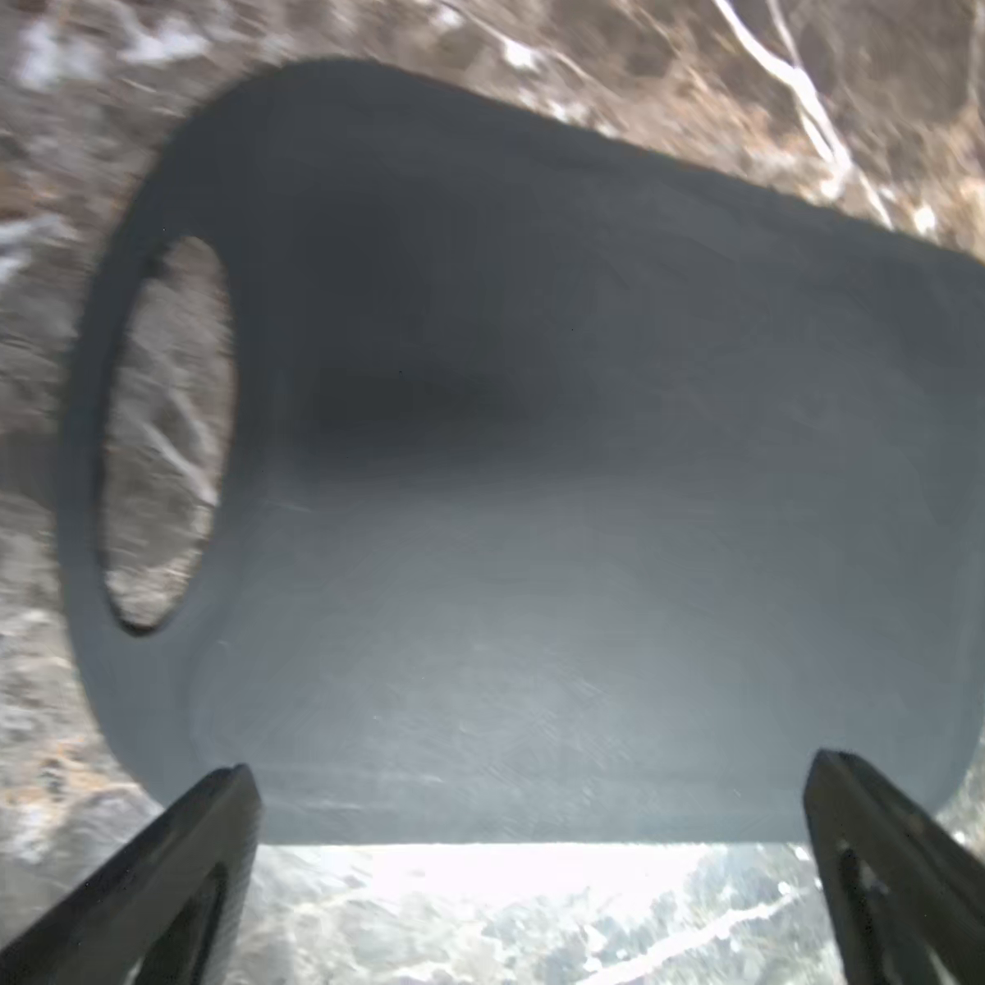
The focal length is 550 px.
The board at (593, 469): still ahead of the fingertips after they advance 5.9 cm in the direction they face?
Yes.
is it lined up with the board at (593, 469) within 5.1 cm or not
Yes.
